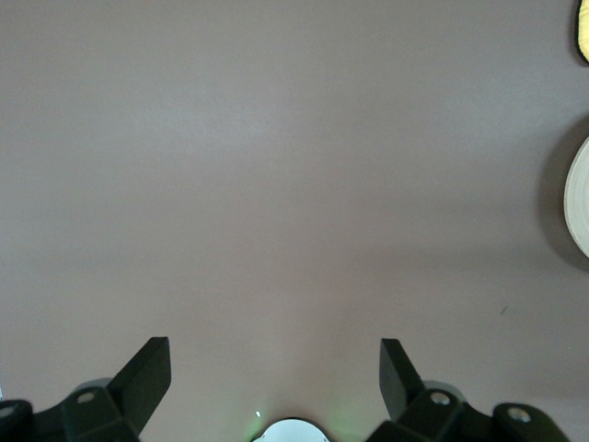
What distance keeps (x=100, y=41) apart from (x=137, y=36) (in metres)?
0.068

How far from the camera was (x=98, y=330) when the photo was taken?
0.724m

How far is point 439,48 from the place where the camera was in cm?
57.1

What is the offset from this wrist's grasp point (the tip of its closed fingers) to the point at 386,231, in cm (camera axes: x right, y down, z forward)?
(16.8, -5.0, 47.0)

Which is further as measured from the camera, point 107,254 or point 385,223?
point 107,254

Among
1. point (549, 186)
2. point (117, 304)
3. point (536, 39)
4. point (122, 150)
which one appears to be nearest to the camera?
point (536, 39)

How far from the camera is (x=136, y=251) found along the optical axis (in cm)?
68.4

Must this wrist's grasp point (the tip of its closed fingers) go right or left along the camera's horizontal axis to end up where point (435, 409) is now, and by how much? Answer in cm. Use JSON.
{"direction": "right", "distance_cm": 4.9}

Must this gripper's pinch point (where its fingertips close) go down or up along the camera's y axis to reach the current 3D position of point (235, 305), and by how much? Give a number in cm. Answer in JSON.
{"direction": "down", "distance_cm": 9.2}

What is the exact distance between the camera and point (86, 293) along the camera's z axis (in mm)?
711

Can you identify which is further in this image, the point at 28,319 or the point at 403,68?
the point at 28,319

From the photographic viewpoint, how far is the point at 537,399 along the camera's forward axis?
0.667 meters

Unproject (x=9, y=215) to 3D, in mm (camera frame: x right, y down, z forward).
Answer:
(-565, -18, 694)

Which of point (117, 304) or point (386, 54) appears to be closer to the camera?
point (386, 54)

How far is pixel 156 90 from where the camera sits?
62.3 centimetres

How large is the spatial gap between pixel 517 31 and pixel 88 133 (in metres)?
0.748

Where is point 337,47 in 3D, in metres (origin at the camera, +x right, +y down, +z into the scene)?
(0.065, -0.292, 0.583)

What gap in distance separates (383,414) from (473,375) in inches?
7.47

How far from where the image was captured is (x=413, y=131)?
1.963 feet

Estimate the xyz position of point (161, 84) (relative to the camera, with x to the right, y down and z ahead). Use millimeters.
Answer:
(-238, -246, 620)

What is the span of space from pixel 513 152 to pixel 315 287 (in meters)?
0.411

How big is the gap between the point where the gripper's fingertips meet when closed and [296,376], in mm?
588

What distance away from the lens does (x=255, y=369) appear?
2.324ft

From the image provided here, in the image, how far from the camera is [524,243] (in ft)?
2.023

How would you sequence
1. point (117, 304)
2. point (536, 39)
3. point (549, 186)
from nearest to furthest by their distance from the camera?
point (536, 39), point (549, 186), point (117, 304)

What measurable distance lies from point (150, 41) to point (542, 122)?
26.43 inches

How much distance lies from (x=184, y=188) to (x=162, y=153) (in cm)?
7.4
